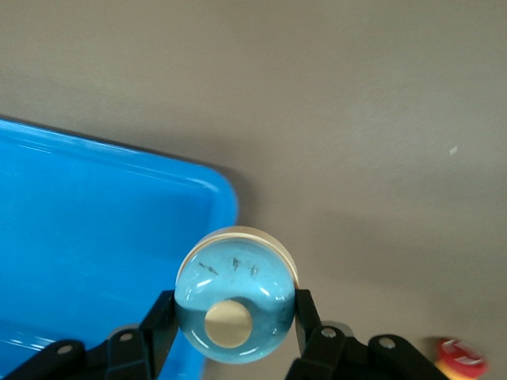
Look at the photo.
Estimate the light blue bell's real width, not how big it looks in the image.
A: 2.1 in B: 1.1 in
A

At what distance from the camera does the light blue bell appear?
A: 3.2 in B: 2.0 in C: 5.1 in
C

